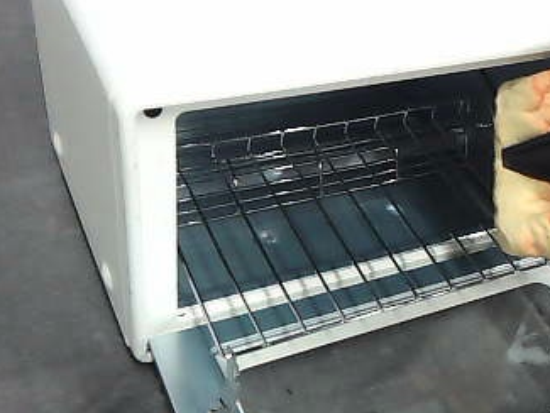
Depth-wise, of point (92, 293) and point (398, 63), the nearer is point (398, 63).
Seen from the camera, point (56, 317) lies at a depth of 19 inches.
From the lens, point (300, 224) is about 21 inches away.
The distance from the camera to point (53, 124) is 21 inches.
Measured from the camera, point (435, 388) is 18 inches away.
